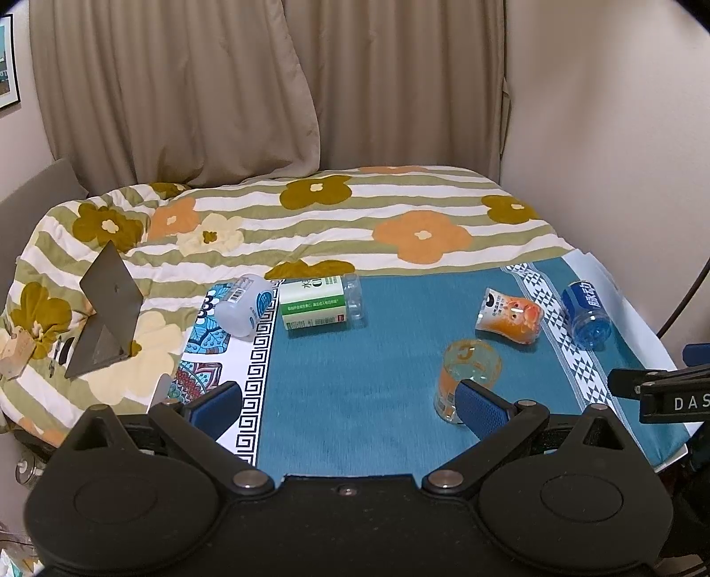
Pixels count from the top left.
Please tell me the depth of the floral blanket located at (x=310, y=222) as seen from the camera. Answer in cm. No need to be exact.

Roughly 103 centimetres.

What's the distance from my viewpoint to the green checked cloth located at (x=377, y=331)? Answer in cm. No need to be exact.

No green checked cloth in this image.

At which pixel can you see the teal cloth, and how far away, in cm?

(x=355, y=390), 38 centimetres

